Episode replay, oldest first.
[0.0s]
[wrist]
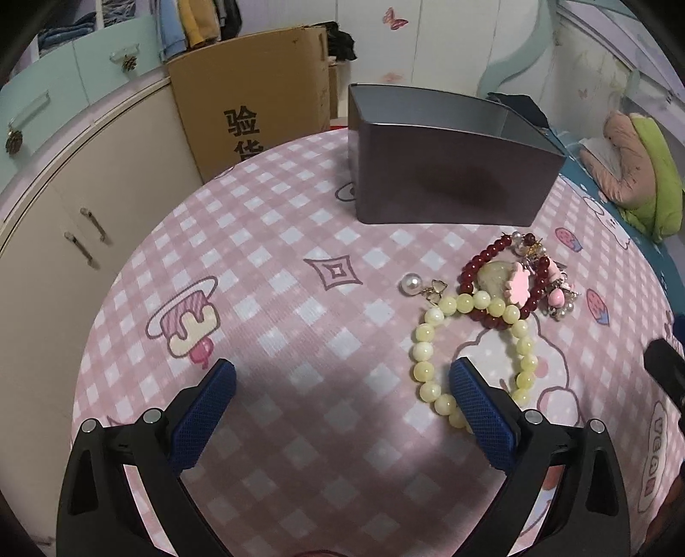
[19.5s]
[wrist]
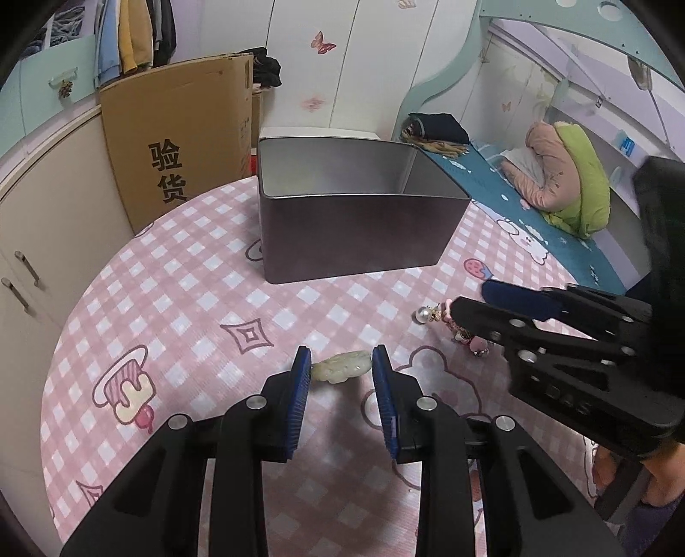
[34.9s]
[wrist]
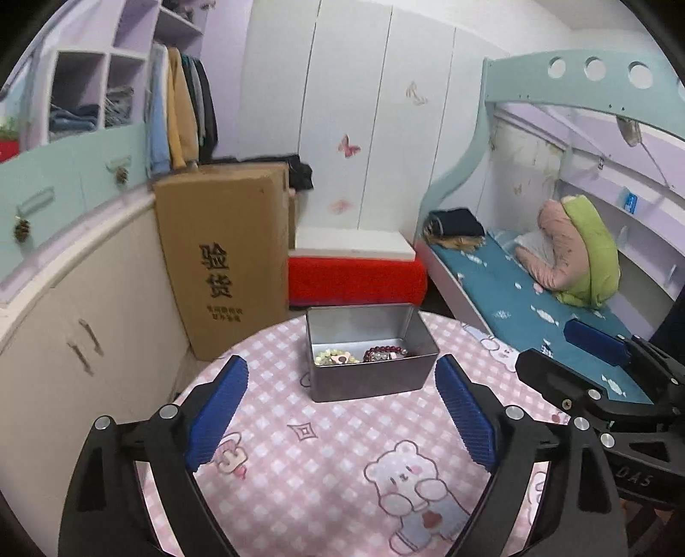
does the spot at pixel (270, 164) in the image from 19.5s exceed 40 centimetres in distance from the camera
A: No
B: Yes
A
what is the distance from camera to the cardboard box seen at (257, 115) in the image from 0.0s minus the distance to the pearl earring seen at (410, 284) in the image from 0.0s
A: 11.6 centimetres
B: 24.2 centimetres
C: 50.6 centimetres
C
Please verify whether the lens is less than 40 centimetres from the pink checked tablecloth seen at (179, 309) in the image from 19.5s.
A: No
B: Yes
B
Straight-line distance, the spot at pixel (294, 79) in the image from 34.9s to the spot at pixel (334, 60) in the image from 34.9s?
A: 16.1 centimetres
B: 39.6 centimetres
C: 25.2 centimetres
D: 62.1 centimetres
C
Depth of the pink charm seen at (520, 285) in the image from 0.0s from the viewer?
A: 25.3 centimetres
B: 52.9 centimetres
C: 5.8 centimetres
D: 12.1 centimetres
D
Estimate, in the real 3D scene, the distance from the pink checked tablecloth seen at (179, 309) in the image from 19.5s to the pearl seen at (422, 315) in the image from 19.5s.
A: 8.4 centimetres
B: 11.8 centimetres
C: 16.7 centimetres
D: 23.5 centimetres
C
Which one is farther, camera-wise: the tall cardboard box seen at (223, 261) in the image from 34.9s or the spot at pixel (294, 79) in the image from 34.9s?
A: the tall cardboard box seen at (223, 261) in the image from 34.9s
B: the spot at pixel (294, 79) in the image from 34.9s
B
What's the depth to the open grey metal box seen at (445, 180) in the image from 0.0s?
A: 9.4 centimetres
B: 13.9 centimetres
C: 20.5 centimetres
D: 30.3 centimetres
B
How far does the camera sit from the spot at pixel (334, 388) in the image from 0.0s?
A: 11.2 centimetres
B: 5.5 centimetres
A
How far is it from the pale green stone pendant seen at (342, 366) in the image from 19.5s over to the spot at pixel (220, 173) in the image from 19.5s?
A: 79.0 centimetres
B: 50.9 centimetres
A
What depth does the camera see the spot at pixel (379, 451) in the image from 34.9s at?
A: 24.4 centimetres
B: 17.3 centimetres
A
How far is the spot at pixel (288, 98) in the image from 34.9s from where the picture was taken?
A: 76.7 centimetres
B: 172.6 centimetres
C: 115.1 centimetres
C
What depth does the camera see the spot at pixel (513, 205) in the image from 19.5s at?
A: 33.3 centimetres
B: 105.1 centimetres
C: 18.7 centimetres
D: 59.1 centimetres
B
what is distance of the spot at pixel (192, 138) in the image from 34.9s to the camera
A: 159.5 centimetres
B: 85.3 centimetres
B
